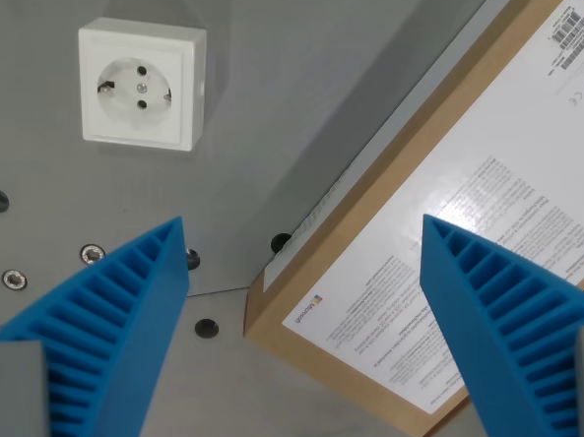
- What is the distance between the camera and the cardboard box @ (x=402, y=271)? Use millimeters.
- 363 mm
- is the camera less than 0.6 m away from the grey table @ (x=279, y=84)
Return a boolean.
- true
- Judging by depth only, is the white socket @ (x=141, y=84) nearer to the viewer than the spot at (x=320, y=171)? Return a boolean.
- true
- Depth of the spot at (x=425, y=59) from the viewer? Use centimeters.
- 37.0 cm
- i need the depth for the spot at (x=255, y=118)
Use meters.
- 0.386 m
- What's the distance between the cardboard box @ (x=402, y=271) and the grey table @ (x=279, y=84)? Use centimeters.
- 14.0 cm
